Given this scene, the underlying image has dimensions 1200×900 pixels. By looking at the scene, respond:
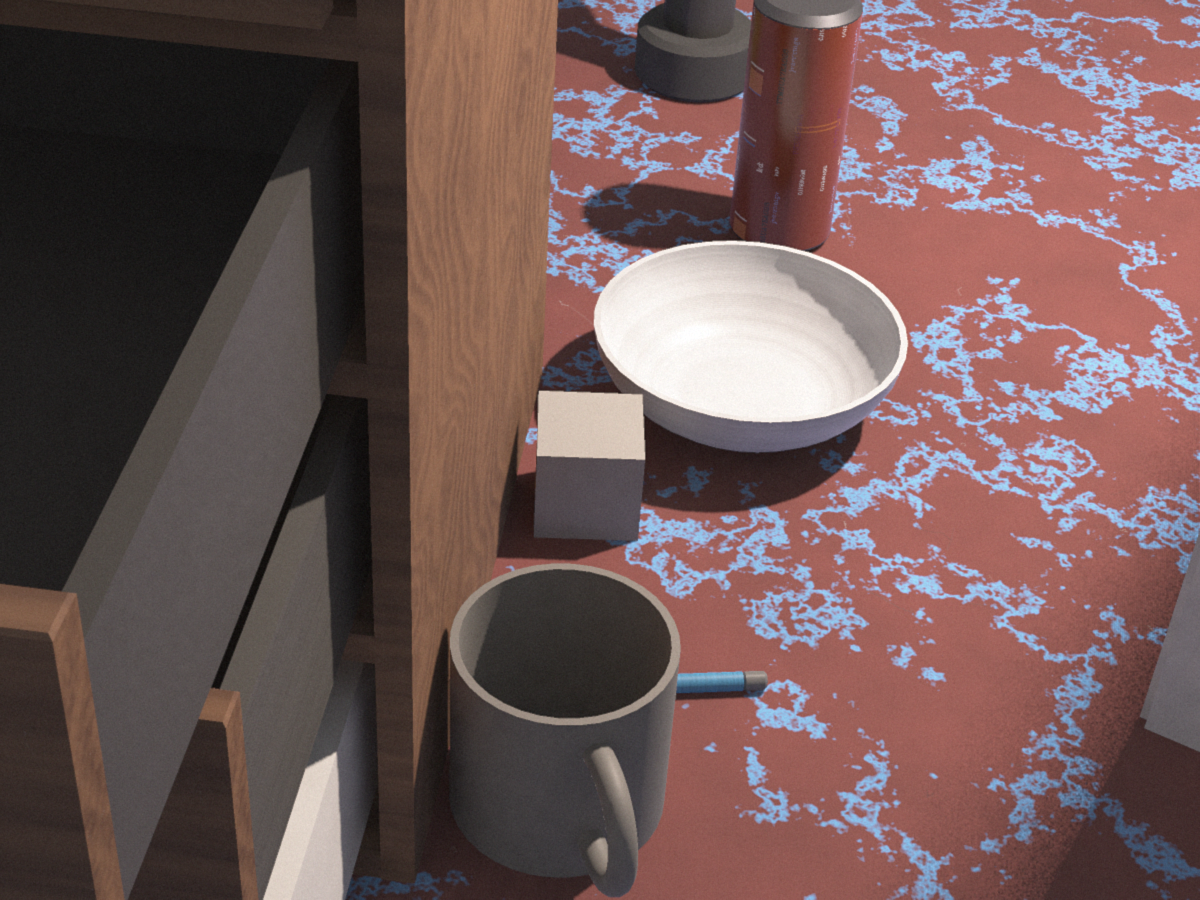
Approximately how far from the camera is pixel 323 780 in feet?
1.967

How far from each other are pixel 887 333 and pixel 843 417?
77mm

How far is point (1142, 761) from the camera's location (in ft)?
2.431

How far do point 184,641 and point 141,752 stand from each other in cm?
3.1

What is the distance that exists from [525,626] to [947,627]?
189 millimetres

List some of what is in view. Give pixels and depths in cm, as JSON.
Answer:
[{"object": "block", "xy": [589, 465], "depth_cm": 80.0}, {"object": "mug", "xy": [562, 765], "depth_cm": 64.7}]

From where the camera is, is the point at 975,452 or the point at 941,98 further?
the point at 941,98

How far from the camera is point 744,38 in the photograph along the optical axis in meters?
1.120

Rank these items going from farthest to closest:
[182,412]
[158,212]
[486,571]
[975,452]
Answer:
1. [975,452]
2. [486,571]
3. [158,212]
4. [182,412]

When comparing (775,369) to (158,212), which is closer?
(158,212)

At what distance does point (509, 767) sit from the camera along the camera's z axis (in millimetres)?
654

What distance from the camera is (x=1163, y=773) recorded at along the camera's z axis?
73.7 cm

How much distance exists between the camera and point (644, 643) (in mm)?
698

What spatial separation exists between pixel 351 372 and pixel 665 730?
0.641ft

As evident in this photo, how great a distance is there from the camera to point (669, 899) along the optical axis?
678 millimetres

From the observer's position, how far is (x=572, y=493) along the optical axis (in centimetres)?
80.9

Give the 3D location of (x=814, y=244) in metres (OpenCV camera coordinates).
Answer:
(0.110, -0.106, 1.004)

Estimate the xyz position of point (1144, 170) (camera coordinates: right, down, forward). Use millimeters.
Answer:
(306, -157, 1095)
